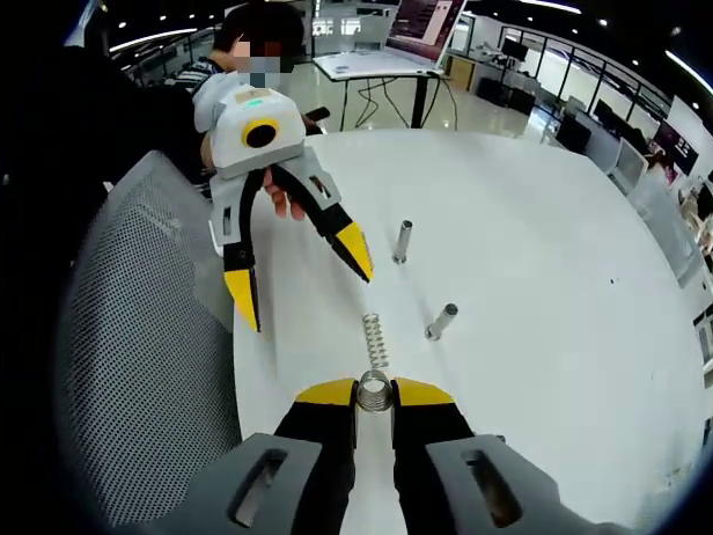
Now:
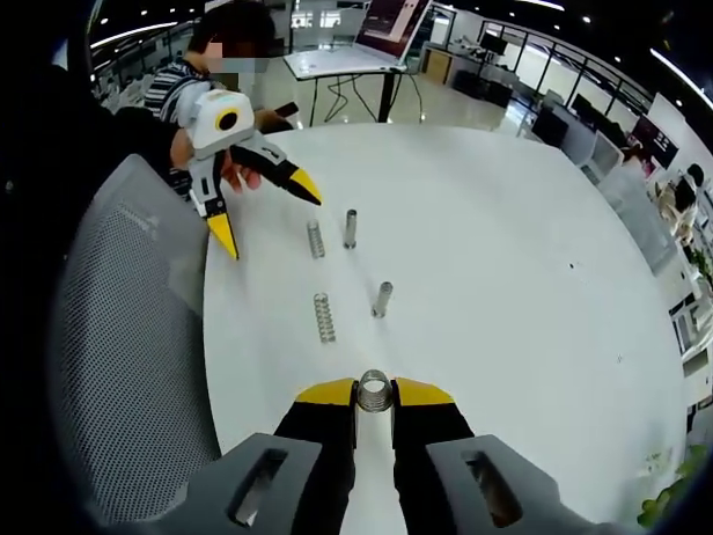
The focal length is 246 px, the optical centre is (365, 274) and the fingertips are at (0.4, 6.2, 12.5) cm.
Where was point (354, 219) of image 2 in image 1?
[408, 231]
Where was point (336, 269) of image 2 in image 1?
[385, 284]
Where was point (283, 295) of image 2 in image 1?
[326, 314]
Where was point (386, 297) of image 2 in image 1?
[447, 319]
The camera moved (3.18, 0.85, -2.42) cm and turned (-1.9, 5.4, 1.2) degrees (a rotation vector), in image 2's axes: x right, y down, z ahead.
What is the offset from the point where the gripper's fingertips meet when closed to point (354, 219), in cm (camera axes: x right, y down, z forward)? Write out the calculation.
In image 1: (408, 231)
Lens distortion: small
Corrected for the turn = (408, 231) rotated by (1.9, -5.4, -1.2) degrees = (384, 222)
Disparity in x = 384 - 354 = 30 px
Pixels from centre = 384 - 365 = 19 px
Depth = (focal length * move right - pixels from centre * move ahead) / disparity = (246 * 3.18 - 19 * (-2.42)) / 30 = (782.28 - (-45.98)) / 30 = 828.26 / 30 = 27.6 cm
Right of the camera = (x - centre x) * depth / focal length = (354 - 365) * 27.6 / 246 = -1.2 cm
Down from the camera = (y - centre y) * depth / focal length = (219 - 274) * 27.6 / 246 = -6.2 cm
From the fingertips = (right, down, depth) - fingertips = (-1.2, -6.2, 27.6) - (0.4, 6.2, 12.5) = (-1.6, -12.4, 15.1) cm
Between the fingers? no
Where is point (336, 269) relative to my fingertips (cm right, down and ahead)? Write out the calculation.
In image 1: (385, 284)
Lens distortion: small
Corrected for the turn = (385, 284) rotated by (1.9, -5.4, -1.2) degrees = (362, 276)
Disparity in x = 362 - 336 = 26 px
Pixels from centre = 362 - 365 = -3 px
Depth = (focal length * move right - pixels from centre * move ahead) / disparity = (246 * 3.18 - (-3) * (-2.42)) / 26 = (782.28 - 7.26) / 26 = 775.02 / 26 = 29.8 cm
Right of the camera = (x - centre x) * depth / focal length = (336 - 365) * 29.8 / 246 = -3.5 cm
Down from the camera = (y - centre y) * depth / focal length = (269 - 274) * 29.8 / 246 = -0.6 cm
From the fingertips = (right, down, depth) - fingertips = (-3.5, -0.6, 29.8) - (0.4, 6.2, 12.5) = (-3.9, -6.8, 17.3) cm
Between the fingers? no
